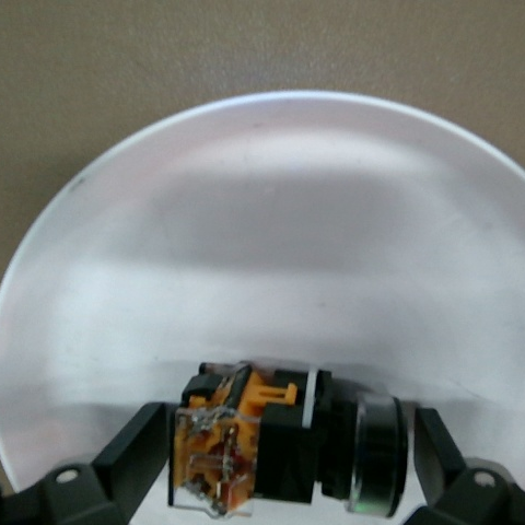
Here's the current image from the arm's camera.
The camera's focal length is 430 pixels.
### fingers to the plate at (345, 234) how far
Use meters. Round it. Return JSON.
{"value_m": 0.08}

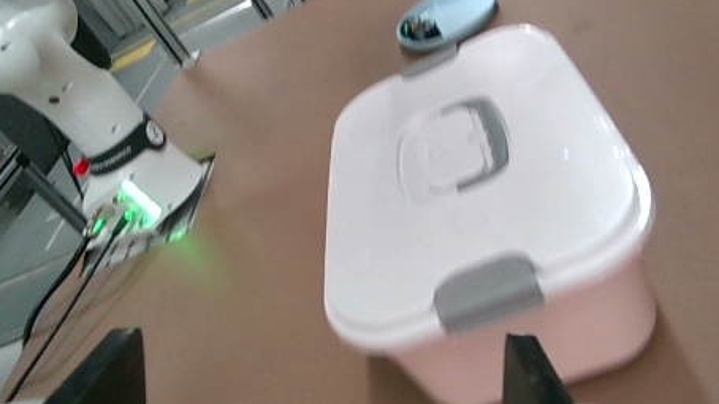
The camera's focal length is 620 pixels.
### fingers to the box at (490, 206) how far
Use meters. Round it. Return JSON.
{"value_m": 0.29}

